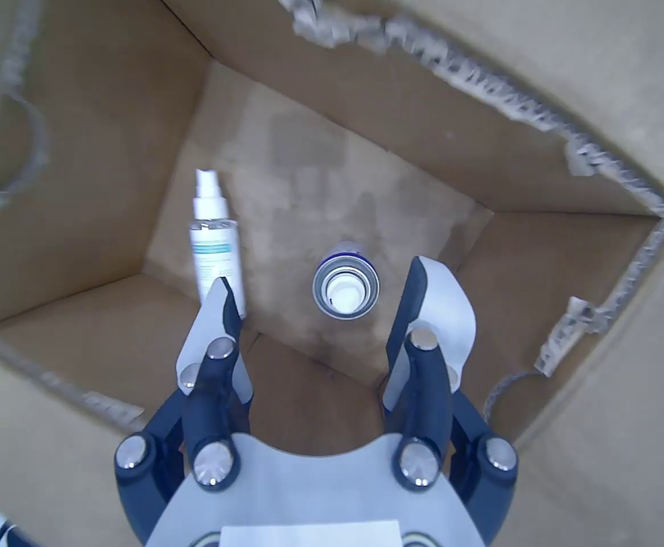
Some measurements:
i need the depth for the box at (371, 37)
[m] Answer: 0.102
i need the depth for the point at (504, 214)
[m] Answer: 0.241
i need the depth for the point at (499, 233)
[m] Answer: 0.236
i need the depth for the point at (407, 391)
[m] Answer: 0.075
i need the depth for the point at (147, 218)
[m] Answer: 0.246
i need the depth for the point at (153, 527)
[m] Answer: 0.057
